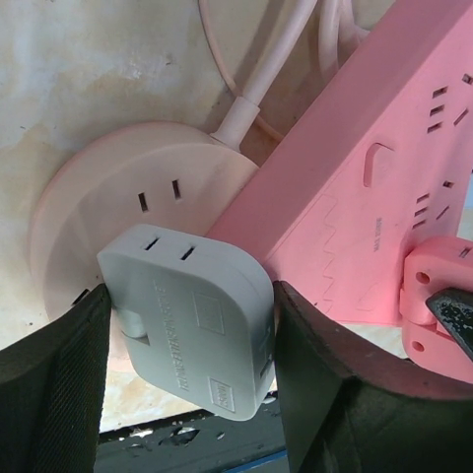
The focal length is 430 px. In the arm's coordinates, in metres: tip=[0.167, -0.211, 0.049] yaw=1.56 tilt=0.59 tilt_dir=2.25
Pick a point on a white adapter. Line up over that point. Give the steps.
White adapter: at (191, 293)
Spot straight below the gripper: (194, 291)
Gap right in the picture ≈ -0.013 m
Gap up in the picture ≈ 0.020 m
Picture right, in the arm's axes = (cos(yaw), sin(yaw)) = (cos(1.56), sin(1.56)) = (0.011, 1.000)
Picture up, in the arm's axes = (-sin(yaw), cos(yaw)) = (-1.000, 0.011)
Move = gap right * picture right + gap up * picture up = -0.013 * (0.011, 1.000) + 0.020 * (-1.000, 0.011) = (-0.020, -0.013) m
Target = tip + move = (0.167, -0.211) + (-0.020, -0.013) = (0.147, -0.224) m
Distance to move = sqrt((-0.020)^2 + (-0.013)^2) = 0.024 m
Lined up before the move (within 0.02 m)? 0.024 >= 0.02, so no
